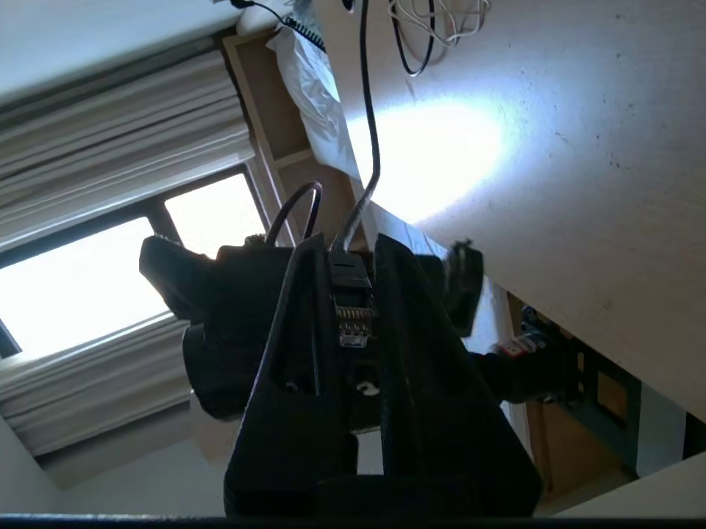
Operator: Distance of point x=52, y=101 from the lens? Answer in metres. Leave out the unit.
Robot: 2.04
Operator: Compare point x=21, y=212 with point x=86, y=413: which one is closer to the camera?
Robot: point x=21, y=212
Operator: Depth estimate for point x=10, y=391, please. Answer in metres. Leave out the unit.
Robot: 2.42
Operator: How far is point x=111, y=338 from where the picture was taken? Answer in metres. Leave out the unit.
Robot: 2.48
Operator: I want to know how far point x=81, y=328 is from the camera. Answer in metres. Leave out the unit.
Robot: 2.56
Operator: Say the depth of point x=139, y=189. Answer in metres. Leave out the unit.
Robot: 2.29
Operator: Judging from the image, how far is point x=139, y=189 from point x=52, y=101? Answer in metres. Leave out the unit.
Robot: 0.54
